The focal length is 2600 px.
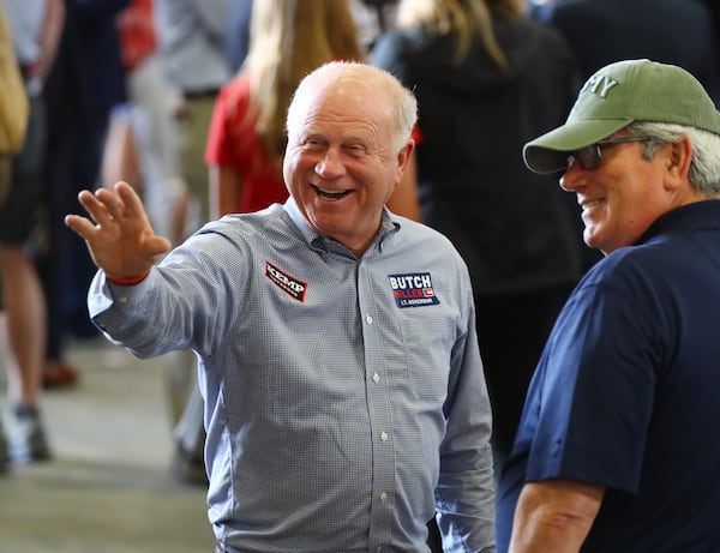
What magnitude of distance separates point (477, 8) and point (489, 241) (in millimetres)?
654

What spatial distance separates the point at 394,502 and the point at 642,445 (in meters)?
0.46

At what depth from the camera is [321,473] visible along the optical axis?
4.22 meters

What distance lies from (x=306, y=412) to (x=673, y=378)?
595 mm

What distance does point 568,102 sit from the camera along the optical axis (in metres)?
7.71

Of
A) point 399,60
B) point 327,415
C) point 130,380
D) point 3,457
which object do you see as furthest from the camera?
point 130,380

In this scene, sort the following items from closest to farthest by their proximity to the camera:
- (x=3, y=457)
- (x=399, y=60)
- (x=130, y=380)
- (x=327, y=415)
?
(x=327, y=415) → (x=399, y=60) → (x=3, y=457) → (x=130, y=380)

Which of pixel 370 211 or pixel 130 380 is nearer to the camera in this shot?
pixel 370 211

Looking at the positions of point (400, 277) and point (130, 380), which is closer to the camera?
point (400, 277)

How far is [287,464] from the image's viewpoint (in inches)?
166

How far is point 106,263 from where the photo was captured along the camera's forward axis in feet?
11.9

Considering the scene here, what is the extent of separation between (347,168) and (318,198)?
0.23 feet

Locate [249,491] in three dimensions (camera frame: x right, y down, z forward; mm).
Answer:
(-181, 350, 4246)

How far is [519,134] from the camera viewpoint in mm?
7320

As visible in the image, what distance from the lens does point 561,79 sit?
7.66m

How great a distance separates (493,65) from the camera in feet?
23.7

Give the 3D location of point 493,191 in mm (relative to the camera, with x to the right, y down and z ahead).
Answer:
(376, -240, 7320)

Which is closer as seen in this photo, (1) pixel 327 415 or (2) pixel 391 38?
(1) pixel 327 415

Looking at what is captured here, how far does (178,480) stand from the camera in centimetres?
936

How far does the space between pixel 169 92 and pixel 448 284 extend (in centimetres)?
1008

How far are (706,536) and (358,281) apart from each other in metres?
0.73

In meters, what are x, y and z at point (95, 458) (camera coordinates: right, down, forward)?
(-1.01, 0.69, 9.91)

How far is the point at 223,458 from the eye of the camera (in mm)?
4316
